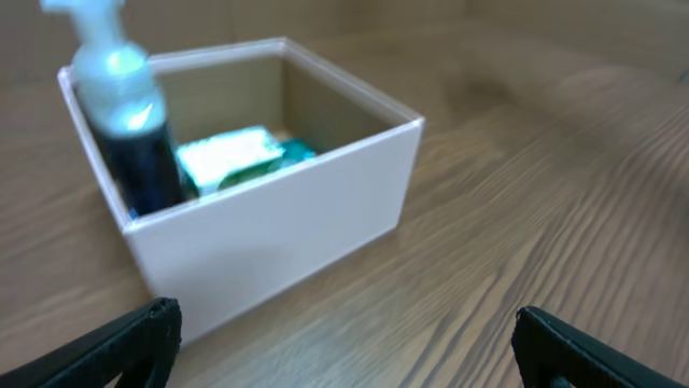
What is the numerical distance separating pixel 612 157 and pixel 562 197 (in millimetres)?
137

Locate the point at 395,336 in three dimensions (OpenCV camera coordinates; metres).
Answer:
(0.032, 0.092, 0.227)

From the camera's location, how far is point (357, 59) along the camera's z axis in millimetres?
607

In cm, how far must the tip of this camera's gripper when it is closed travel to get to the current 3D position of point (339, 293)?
15.8

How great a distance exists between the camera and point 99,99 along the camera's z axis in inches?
8.14

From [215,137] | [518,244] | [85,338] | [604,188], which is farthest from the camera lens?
[604,188]

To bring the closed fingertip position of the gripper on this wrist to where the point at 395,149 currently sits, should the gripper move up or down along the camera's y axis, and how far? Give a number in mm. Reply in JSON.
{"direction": "up", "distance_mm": 64}

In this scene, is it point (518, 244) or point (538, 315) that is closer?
point (538, 315)

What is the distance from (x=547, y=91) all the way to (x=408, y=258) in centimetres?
47.1

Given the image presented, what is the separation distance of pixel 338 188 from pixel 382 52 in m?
0.511

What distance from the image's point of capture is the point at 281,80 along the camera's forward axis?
1.174 feet

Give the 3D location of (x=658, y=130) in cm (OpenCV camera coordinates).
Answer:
(45.3, -9.3, 50.2)

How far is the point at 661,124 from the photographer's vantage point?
0.520 metres

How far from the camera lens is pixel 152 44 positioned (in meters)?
0.501

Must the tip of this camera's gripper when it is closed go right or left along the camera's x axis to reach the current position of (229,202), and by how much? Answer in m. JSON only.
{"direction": "left", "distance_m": 0.055}

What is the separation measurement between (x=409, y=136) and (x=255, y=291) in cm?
14.3

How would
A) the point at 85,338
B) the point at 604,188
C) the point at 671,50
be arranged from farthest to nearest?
the point at 671,50 → the point at 604,188 → the point at 85,338

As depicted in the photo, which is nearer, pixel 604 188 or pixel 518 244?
pixel 518 244

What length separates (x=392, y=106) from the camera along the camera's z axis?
0.259 metres

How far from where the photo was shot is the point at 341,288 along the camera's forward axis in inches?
9.92

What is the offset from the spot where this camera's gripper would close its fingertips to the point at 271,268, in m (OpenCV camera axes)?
(-0.046, 0.013, 0.125)

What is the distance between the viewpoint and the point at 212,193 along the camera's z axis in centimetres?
29.4

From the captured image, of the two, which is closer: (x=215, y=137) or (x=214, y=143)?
(x=214, y=143)

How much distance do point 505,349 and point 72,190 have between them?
36.7 cm

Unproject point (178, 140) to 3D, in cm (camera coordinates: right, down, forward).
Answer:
(-15.7, -5.1, 32.6)

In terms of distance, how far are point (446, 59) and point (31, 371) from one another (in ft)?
2.284

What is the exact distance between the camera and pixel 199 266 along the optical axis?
0.589 ft
